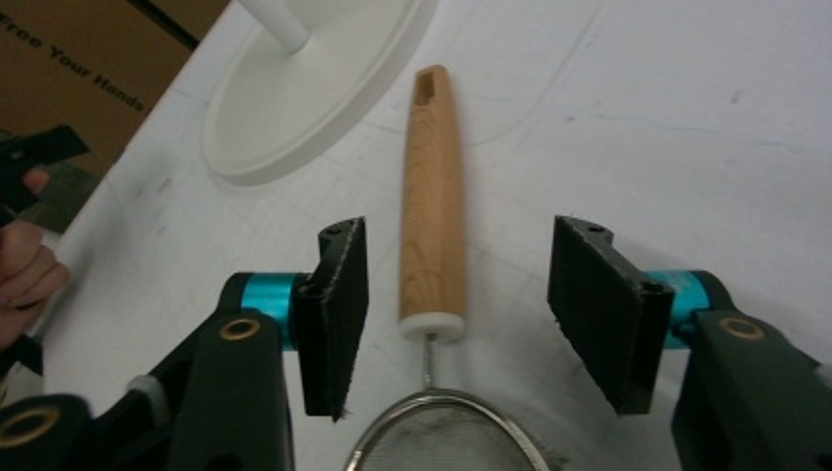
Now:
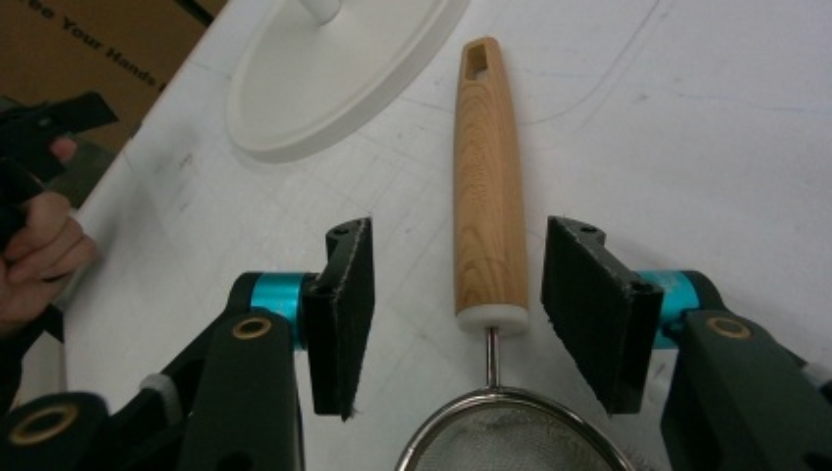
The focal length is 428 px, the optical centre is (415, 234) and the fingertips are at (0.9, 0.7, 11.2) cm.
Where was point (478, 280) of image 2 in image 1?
[417, 291]
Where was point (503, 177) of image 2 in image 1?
[443, 195]
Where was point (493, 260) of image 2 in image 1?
[430, 271]
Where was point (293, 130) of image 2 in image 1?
[265, 154]
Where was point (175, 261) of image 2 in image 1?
[151, 284]
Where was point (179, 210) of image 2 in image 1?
[157, 234]
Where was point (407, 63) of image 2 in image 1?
[366, 90]
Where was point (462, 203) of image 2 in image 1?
[406, 220]
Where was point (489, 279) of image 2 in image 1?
[427, 290]
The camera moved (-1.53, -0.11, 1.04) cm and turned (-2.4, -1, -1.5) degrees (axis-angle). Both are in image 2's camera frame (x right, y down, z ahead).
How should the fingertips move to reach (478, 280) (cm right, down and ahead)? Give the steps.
In image 1: (417, 291)
Lens distortion: small
Corrected for the turn = (417, 291) rotated by (2.4, 1, 1.5) degrees = (423, 273)
Parallax in x = 423 − 478 = -55 px
Pixels from centre = 423 − 415 = 8 px
Depth = (focal length × move right − pixels from centre × move ahead) ÷ parallax = (428 × (-1.53) − 8 × 1.04) ÷ (-55) = (-654.84 − 8.32) ÷ (-55) = -663.16 ÷ (-55) = 12.1 cm
Right of the camera = (x − centre x) × depth ÷ focal length = (478 − 415) × 12.1 ÷ 428 = 1.8 cm
Down from the camera = (y − centre y) × depth ÷ focal length = (280 − 234) × 12.1 ÷ 428 = 1.3 cm
Offset = (right, down, depth) − fingertips = (1.8, 1.3, 12.1) − (0.9, 0.7, 11.2) = (0.9, 0.6, 0.9) cm
Between the fingers? maybe
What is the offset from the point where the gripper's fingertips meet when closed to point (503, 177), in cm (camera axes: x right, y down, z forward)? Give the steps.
In image 1: (443, 195)
Lens distortion: small
Corrected for the turn = (443, 195) rotated by (2.4, 1, 1.5) degrees = (452, 178)
Parallax in x = 452 − 503 = -51 px
Pixels from centre = 452 − 415 = 37 px
Depth = (focal length × move right − pixels from centre × move ahead) ÷ parallax = (428 × (-1.53) − 37 × 1.04) ÷ (-51) = (-654.84 − 38.48) ÷ (-51) = -693.32 ÷ (-51) = 13.6 cm
Right of the camera = (x − centre x) × depth ÷ focal length = (503 − 415) × 13.6 ÷ 428 = 2.8 cm
Down from the camera = (y − centre y) × depth ÷ focal length = (177 − 234) × 13.6 ÷ 428 = -1.8 cm
Offset = (right, down, depth) − fingertips = (2.8, -1.8, 13.6) − (0.9, 0.7, 11.2) = (1.9, -2.5, 2.4) cm
Between the fingers? no
